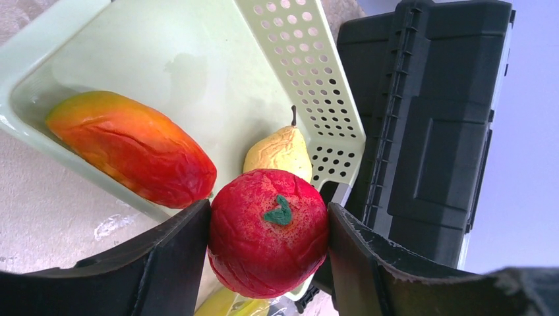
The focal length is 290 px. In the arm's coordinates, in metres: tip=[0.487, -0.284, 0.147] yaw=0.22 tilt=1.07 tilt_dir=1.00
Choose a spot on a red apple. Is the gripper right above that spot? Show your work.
Red apple: pixel (269, 231)
Spot straight below the gripper: (187, 183)
Error right in the picture ≈ -0.023 m, ignoring height (the point only appears right of the landing spot because of the viewpoint)
Error up in the picture ≈ -0.001 m
Picture right, in the arm's axes = (cos(yaw), sin(yaw)) = (cos(0.22), sin(0.22)) = (0.976, 0.218)
Picture up, in the arm's axes = (-sin(yaw), cos(yaw)) = (-0.218, 0.976)
Move = error right * picture right + error up * picture up = -0.023 * (0.976, 0.218) + (-0.001) * (-0.218, 0.976) = (-0.022, -0.006) m
Goal = tip + move = (0.487, -0.284) + (-0.022, -0.006) = (0.465, -0.290) m
Distance to move = sqrt((-0.022)^2 + (-0.006)^2) = 0.023 m
Lined up (within 0.02 m)? 0.023 >= 0.02, so no
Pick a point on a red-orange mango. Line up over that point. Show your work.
Red-orange mango: pixel (131, 148)
Spot straight below the gripper: (187, 183)
Error right in the picture ≈ -0.032 m
Error up in the picture ≈ 0.027 m
Picture right, in the arm's axes = (cos(yaw), sin(yaw)) = (cos(0.22), sin(0.22)) = (0.976, 0.218)
Picture up, in the arm's axes = (-sin(yaw), cos(yaw)) = (-0.218, 0.976)
Move = error right * picture right + error up * picture up = -0.032 * (0.976, 0.218) + 0.027 * (-0.218, 0.976) = (-0.037, 0.019) m
Goal = tip + move = (0.487, -0.284) + (-0.037, 0.019) = (0.450, -0.265) m
Distance to move = sqrt((-0.037)^2 + 0.019^2) = 0.042 m
Lined up before moving (within 0.02 m)? 0.042 >= 0.02, so no
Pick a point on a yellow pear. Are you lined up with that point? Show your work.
Yellow pear: pixel (280, 152)
Spot straight below the gripper: (187, 183)
Error right in the picture ≈ 0.106 m
Error up in the picture ≈ 0.008 m
Picture right, in the arm's axes = (cos(yaw), sin(yaw)) = (cos(0.22), sin(0.22)) = (0.976, 0.218)
Picture up, in the arm's axes = (-sin(yaw), cos(yaw)) = (-0.218, 0.976)
Move = error right * picture right + error up * picture up = 0.106 * (0.976, 0.218) + 0.008 * (-0.218, 0.976) = (0.102, 0.031) m
Goal = tip + move = (0.487, -0.284) + (0.102, 0.031) = (0.589, -0.253) m
Distance to move = sqrt(0.102^2 + 0.031^2) = 0.107 m
Lined up (within 0.02 m)? 0.107 >= 0.02, so no
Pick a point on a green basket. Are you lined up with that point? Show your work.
Green basket: pixel (118, 46)
Spot straight below the gripper: (187, 183)
Error right in the picture ≈ -0.014 m
Error up in the picture ≈ 0.091 m
Picture right, in the arm's axes = (cos(yaw), sin(yaw)) = (cos(0.22), sin(0.22)) = (0.976, 0.218)
Picture up, in the arm's axes = (-sin(yaw), cos(yaw)) = (-0.218, 0.976)
Move = error right * picture right + error up * picture up = -0.014 * (0.976, 0.218) + 0.091 * (-0.218, 0.976) = (-0.034, 0.086) m
Goal = tip + move = (0.487, -0.284) + (-0.034, 0.086) = (0.453, -0.198) m
Distance to move = sqrt((-0.034)^2 + 0.086^2) = 0.092 m
Lined up (within 0.02 m)? 0.092 >= 0.02, so no
